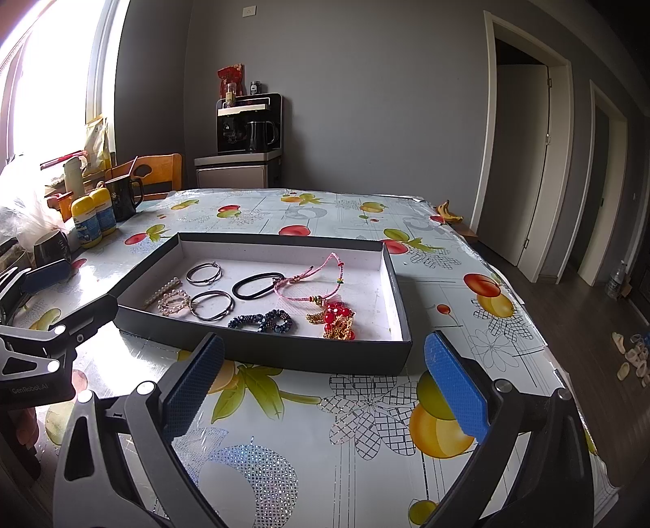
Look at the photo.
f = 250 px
camera depth of the point at (415, 295) (cm): 28.0
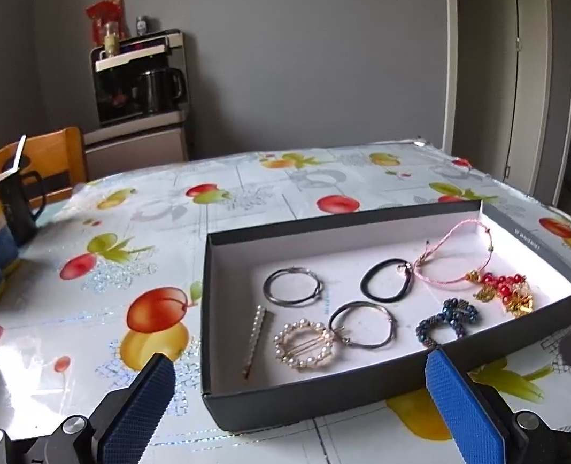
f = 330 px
camera depth of the point at (536, 391) (cm): 15.3
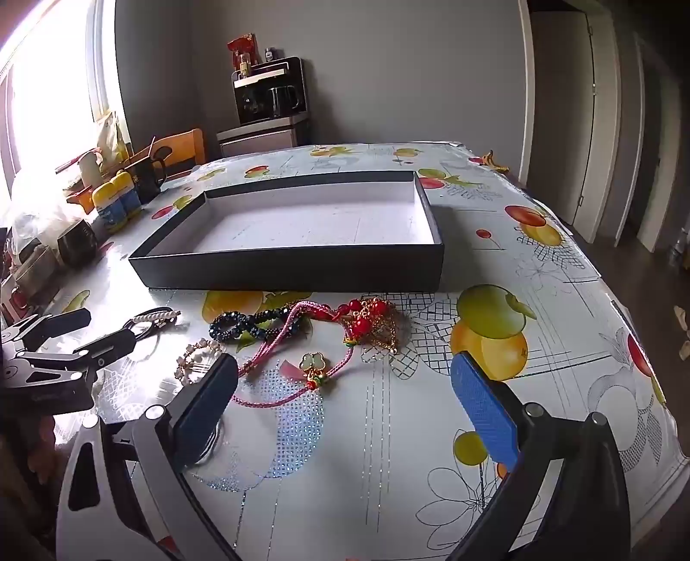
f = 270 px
camera depth of the point at (537, 177) (cm): 153.5
